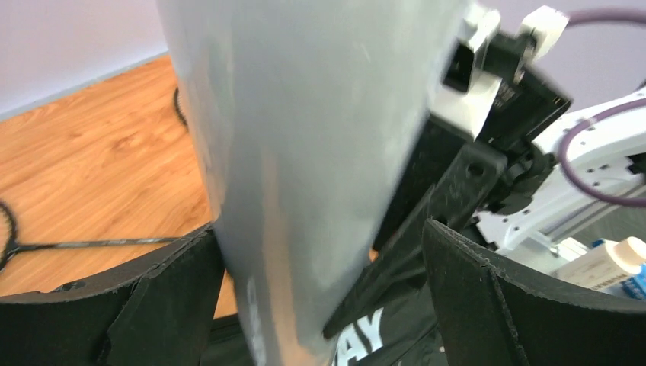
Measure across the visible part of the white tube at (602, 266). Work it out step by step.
Actual size ≈ 7.5 cm
Edges: (594, 248), (611, 285)
Size in pixels = √((611 − 594)² + (285 − 248)²) = 41 px
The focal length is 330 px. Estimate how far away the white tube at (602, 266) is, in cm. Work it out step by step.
Distance from the camera = focal length × actual size ÷ size in pixels = 330 × 7.5 ÷ 41 = 60.4 cm
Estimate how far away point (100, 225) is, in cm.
46.8
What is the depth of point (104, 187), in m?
0.507
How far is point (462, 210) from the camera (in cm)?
16.5
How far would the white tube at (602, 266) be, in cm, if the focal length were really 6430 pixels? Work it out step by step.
Distance from the camera = focal length × actual size ÷ size in pixels = 6430 × 7.5 ÷ 41 = 1176.2 cm
